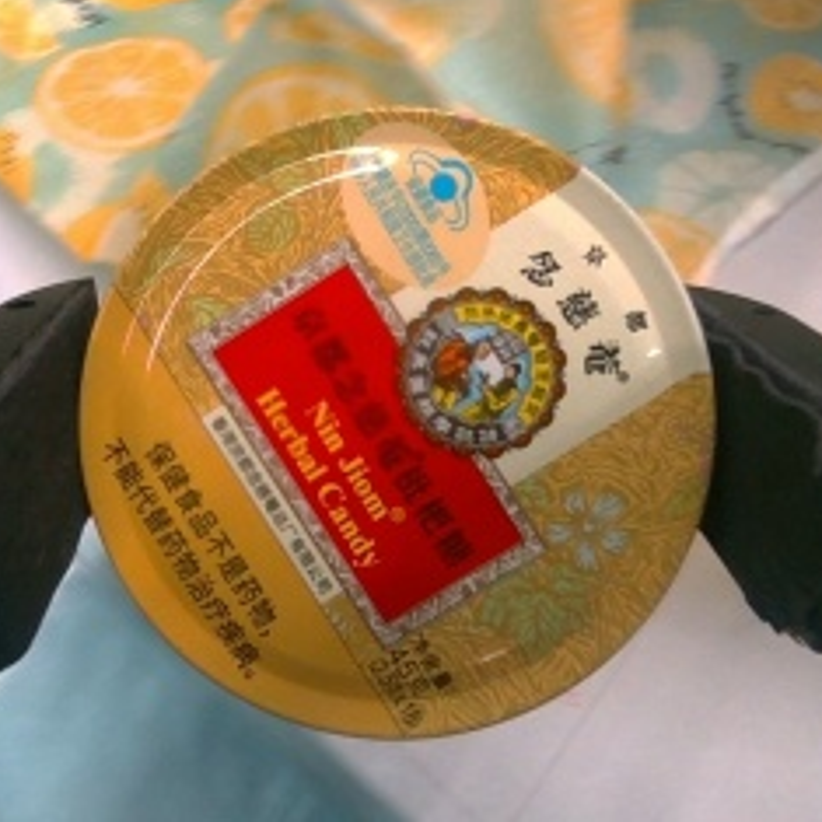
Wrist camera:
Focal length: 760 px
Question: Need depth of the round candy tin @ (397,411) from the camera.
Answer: Approximately 3.0 inches.

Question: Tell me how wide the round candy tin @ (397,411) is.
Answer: Approximately 2.5 inches.

